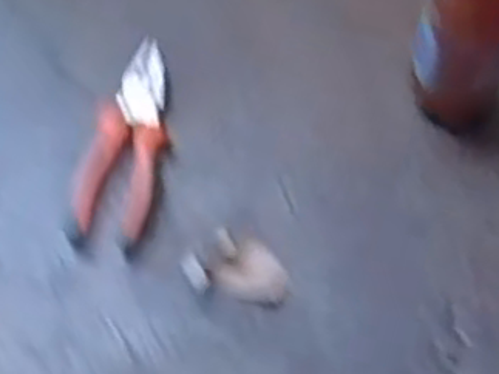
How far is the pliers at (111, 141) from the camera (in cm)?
72.7
